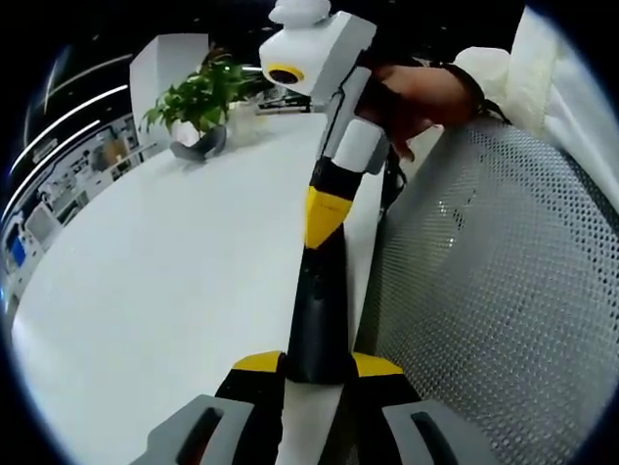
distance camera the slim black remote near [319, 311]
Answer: ~5.0 in
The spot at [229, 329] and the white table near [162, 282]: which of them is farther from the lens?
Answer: the white table near [162, 282]
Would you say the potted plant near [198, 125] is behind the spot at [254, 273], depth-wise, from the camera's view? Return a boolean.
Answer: true
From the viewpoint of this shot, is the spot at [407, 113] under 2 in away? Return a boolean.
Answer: false
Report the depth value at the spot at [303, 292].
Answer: ~5.5 in
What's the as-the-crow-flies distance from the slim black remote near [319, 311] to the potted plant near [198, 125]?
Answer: ~25.2 in
